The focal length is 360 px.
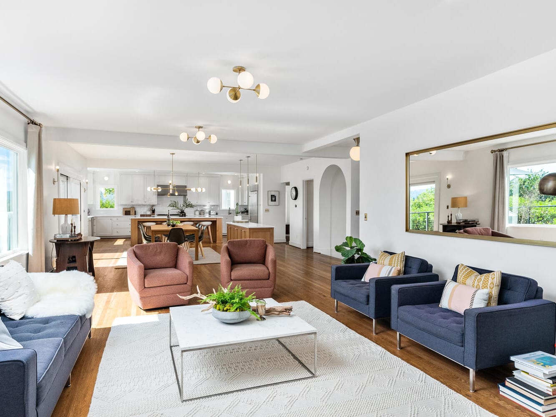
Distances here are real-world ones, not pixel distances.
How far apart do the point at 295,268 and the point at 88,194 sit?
8.60 meters

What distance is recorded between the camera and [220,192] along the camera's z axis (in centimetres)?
1333

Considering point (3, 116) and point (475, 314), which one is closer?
point (475, 314)

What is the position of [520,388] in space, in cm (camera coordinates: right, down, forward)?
(158, 117, 233)

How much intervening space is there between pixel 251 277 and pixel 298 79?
8.13ft

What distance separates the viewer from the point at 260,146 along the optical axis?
696 centimetres

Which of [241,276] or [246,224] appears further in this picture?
[246,224]

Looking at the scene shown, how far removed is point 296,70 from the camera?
330 centimetres

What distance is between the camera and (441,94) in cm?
391

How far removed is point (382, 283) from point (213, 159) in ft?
24.4

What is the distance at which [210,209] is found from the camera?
44.0ft

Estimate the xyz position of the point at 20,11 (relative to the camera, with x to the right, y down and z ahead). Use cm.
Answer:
(-164, -125, 228)

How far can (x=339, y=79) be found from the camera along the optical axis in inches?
139

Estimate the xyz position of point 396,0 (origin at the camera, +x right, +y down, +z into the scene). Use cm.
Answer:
(71, -126, 216)

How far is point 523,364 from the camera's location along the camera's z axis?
7.77 ft

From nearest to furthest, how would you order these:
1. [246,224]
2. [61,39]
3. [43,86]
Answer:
[61,39]
[43,86]
[246,224]

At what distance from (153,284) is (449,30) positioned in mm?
3808

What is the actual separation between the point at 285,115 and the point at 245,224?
4.57m

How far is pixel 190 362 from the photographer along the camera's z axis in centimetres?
289

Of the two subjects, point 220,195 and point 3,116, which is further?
point 220,195

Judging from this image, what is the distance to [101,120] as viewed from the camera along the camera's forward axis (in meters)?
5.22

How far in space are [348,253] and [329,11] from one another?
3006 mm

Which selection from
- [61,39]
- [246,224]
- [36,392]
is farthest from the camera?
[246,224]
